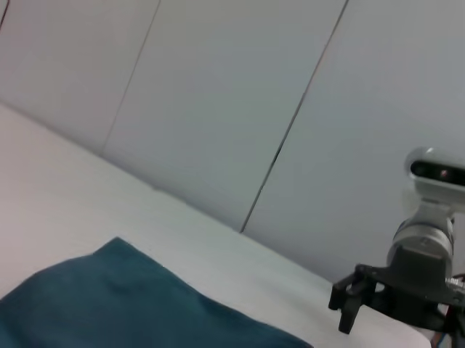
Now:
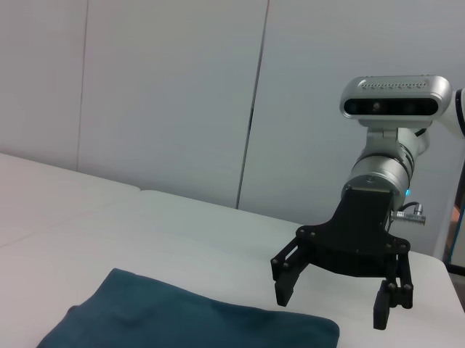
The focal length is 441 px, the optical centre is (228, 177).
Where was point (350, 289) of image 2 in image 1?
[332, 335]
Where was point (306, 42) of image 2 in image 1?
[349, 94]
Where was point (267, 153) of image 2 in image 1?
[285, 188]
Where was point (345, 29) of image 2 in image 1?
[390, 92]
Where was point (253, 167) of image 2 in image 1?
[267, 197]
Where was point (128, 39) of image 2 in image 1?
[186, 49]
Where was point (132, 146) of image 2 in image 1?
[159, 147]
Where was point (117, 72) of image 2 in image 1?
[166, 75]
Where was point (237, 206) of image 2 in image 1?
[242, 230]
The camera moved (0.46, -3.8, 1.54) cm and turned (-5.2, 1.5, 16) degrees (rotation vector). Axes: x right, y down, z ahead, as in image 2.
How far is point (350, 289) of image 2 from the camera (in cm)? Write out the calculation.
In image 1: (332, 335)
Lens distortion: small
Corrected for the turn = (332, 335) rotated by (5.2, -1.5, -16) degrees = (350, 259)
Disparity in y = 259 - 289 = -30 px
Pixels from centre = 259 - 177 = 82 px
Depth = (focal length × move down - pixels from centre × move ahead) / disparity = (441 × (-3.8) - 82 × 1.54) / (-30) = (-1675.8 - 126.28) / (-30) = -1802.08 / (-30) = 60.1 cm
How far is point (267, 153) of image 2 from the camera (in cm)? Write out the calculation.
In image 1: (285, 188)
Lens distortion: small
Corrected for the turn = (285, 188) rotated by (5.2, -1.5, -16) degrees = (269, 134)
Disparity in y = 134 - 153 = -19 px
Pixels from centre = 134 - 177 = -43 px
Depth = (focal length × move down - pixels from centre × move ahead) / disparity = (441 × (-3.8) - (-43) × 1.54) / (-19) = (-1675.8 - (-66.22)) / (-19) = -1609.58 / (-19) = 84.7 cm
